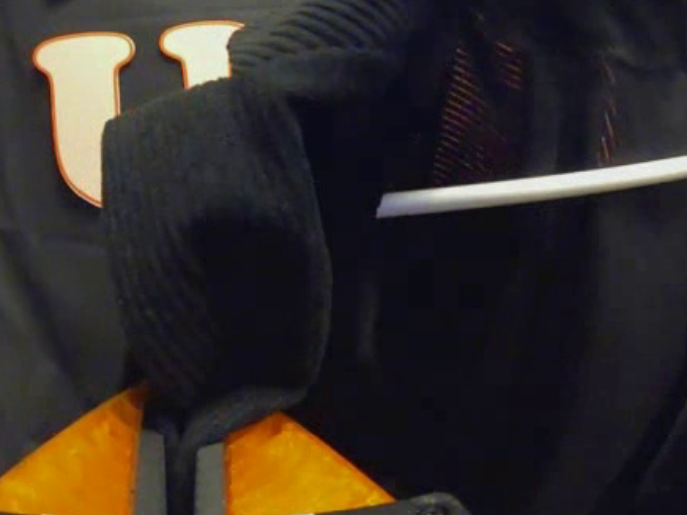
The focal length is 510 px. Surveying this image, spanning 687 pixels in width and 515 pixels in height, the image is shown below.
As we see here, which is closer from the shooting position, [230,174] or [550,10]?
[230,174]

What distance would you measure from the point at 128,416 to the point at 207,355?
0.027m

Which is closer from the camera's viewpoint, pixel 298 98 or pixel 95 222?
pixel 298 98

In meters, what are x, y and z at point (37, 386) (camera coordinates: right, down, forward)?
(-0.496, 0.283, 0.735)

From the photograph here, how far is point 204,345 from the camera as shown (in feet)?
0.370

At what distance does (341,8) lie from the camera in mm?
102

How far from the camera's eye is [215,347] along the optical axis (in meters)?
0.114

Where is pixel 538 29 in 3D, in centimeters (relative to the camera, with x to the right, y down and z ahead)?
(7.1, -7.8, 14.5)

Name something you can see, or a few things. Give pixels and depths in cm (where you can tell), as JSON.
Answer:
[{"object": "white hanger", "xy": [599, 177]}, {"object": "black ribbed knit garment", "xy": [229, 208], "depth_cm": 9.9}]

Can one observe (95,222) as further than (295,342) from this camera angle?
Yes

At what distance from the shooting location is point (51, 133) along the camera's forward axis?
2.023 ft

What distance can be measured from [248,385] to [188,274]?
38 millimetres

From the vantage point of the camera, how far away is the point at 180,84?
0.649m

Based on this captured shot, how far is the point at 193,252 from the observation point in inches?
4.06

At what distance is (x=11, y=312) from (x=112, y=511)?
771 mm

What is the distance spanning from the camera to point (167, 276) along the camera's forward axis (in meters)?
0.103

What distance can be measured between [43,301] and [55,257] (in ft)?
0.310

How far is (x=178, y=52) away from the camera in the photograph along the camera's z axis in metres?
0.628
